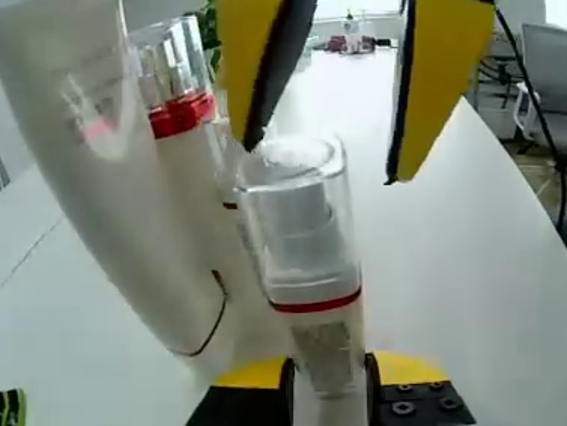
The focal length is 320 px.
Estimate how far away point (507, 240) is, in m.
0.209
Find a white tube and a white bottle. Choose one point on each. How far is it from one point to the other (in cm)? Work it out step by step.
White tube: pixel (93, 133), depth ~ 7.6 cm
White bottle: pixel (291, 182), depth ~ 6.8 cm
Offset across the image ~ 6.6 cm
Depth offset = 7.6 - 6.8 = 0.8 cm
Distance = sqrt(offset across the image**2 + depth offset**2) = sqrt(6.6**2 + 0.8**2) = 6.6 cm
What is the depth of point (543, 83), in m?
1.302
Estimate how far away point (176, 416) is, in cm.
12.6
